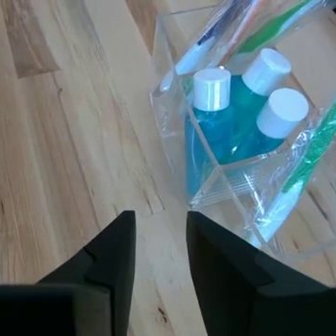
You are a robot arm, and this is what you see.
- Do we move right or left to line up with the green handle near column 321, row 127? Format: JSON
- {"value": "right"}
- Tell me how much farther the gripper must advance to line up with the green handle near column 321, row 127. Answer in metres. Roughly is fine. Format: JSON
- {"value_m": 0.07}
